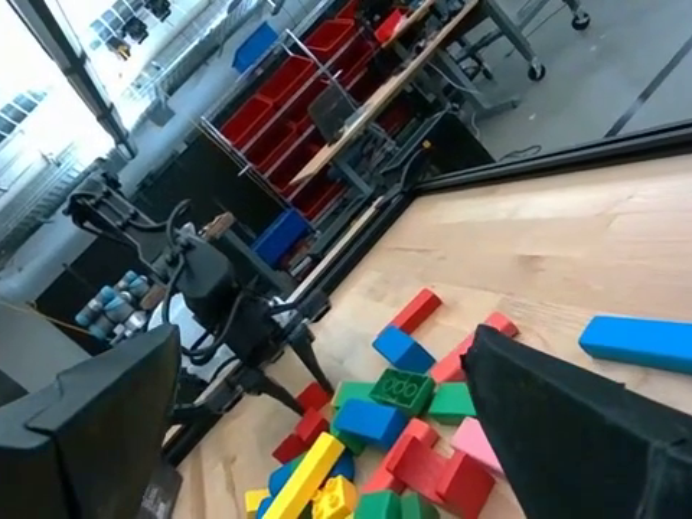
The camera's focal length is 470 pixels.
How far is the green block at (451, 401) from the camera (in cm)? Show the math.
Actual size ≈ 3.1 cm
Edge pixels: (451, 382), (451, 424)
Size in the image = 424 - 382 = 42 px
Distance = focal length · actual size / size in the image = 470 · 3.1 / 42 = 34.7 cm
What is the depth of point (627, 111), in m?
2.166
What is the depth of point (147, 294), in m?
3.024
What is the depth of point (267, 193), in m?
4.430
